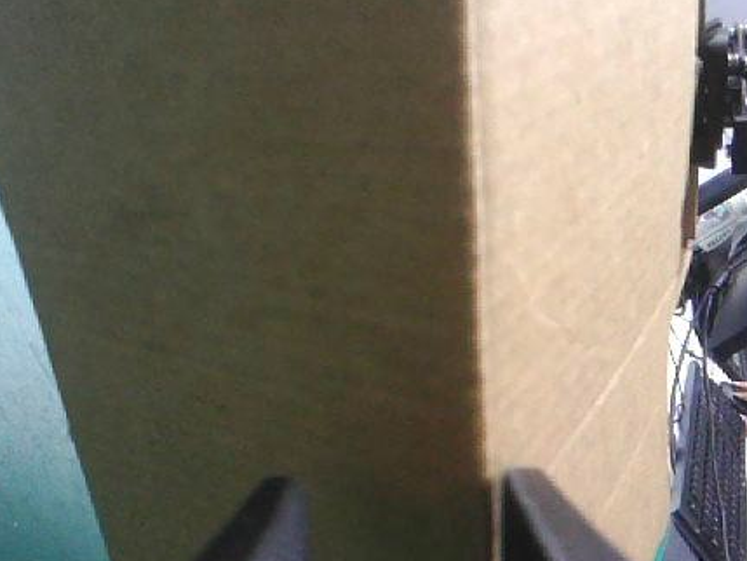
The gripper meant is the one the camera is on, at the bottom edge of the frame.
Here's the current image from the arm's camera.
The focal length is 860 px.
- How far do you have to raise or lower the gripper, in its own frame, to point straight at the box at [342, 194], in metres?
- It's 0.047 m up.
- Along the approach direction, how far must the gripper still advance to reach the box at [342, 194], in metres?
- 0.007 m from the fingertips.
